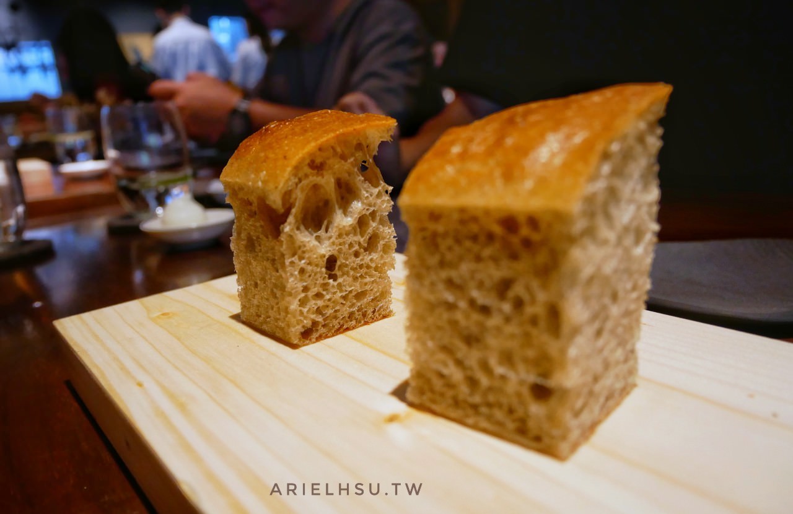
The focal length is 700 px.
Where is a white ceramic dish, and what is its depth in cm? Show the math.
Position in the image: (191, 230)
Opposite edges: (140, 229), (233, 222)
Size in the image = sqrt((233 - 140)**2 + (229 - 222)**2) = 93 px
Physical size ~ 7.3 cm
Depth = focal length * physical size / size in the image = 700 * 7.3 / 93 = 54.9 cm
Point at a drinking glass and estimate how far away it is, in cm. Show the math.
Position in the image: (147, 155)
Opposite edges: (135, 104), (160, 215)
Size in the image = sqrt((160 - 135)**2 + (215 - 104)**2) = 114 px
Physical size ~ 10.3 cm
Depth = focal length * physical size / size in the image = 700 * 10.3 / 114 = 63.2 cm
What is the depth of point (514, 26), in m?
0.865
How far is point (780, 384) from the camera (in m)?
0.288
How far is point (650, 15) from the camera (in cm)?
74.5
